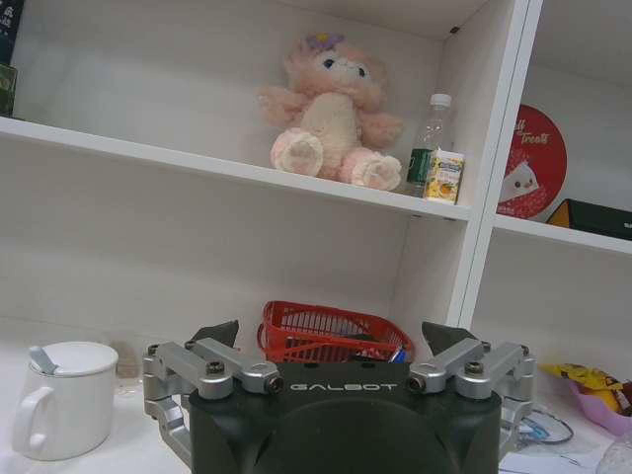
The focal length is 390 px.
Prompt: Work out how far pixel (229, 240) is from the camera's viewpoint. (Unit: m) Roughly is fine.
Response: about 0.74 meters

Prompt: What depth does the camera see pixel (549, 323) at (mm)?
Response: about 830 millimeters

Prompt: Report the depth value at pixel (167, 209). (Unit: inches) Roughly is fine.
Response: about 29 inches

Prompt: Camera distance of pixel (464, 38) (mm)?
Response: about 656 millimeters

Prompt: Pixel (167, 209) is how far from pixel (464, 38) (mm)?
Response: about 612 millimeters

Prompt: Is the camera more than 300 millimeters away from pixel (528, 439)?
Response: yes

